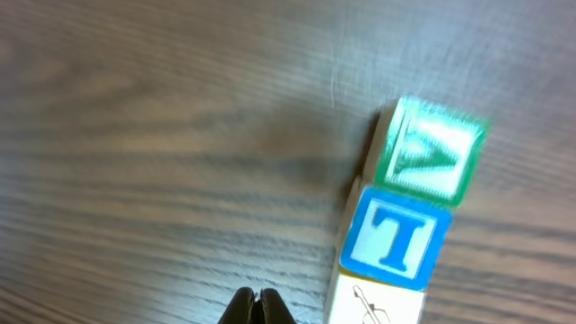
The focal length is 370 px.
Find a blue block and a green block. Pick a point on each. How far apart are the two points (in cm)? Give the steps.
Blue block: pixel (400, 226), depth ≈ 12.1 cm
Green block: pixel (422, 158), depth ≈ 11.8 cm
Offset in the image plane ≈ 2.3 cm
Depth offset = 12.1 - 11.8 = 0.3 cm
Distance = √(offset in the image plane² + depth offset²) = √(2.3² + 0.3²) = 2.3 cm
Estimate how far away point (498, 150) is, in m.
0.141
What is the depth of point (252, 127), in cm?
15.8
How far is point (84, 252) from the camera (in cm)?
17.9
